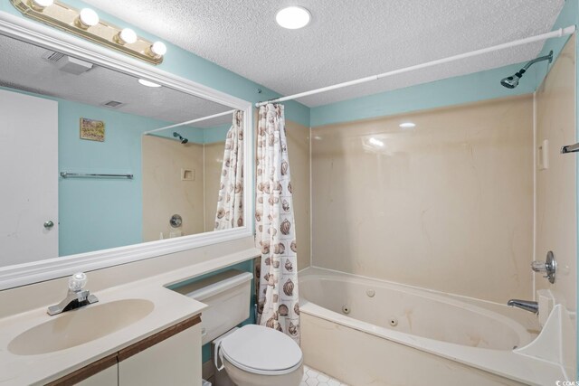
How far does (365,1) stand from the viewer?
1222 mm

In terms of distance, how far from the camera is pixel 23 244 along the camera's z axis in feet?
3.45

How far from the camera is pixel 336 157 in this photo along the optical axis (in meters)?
2.73

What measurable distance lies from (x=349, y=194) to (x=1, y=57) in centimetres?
250

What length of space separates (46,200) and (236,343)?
1.23 meters

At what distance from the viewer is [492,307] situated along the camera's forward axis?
1.92m

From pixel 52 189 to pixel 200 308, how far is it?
0.87m

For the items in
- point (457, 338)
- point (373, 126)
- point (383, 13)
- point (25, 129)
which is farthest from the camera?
point (373, 126)

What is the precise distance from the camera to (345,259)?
267cm

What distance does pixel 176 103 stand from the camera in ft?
5.32

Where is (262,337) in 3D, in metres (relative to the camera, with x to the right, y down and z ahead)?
(-0.17, 0.91, 1.57)

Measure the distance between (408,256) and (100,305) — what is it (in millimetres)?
2290

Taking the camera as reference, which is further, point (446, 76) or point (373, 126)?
point (373, 126)

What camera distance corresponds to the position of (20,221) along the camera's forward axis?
105 cm

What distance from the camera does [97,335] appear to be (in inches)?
43.7

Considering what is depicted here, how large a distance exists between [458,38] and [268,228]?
181cm

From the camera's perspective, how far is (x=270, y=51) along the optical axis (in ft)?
5.49

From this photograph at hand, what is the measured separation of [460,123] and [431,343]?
1694mm

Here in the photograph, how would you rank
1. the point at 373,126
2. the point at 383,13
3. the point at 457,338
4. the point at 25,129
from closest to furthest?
the point at 25,129
the point at 383,13
the point at 457,338
the point at 373,126

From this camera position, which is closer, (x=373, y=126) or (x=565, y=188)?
(x=565, y=188)

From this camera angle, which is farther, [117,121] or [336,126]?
[336,126]

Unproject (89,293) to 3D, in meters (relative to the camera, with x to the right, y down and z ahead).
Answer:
(-0.88, 0.44, 1.09)

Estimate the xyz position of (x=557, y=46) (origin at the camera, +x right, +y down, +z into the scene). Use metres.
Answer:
(1.44, -0.79, 1.34)
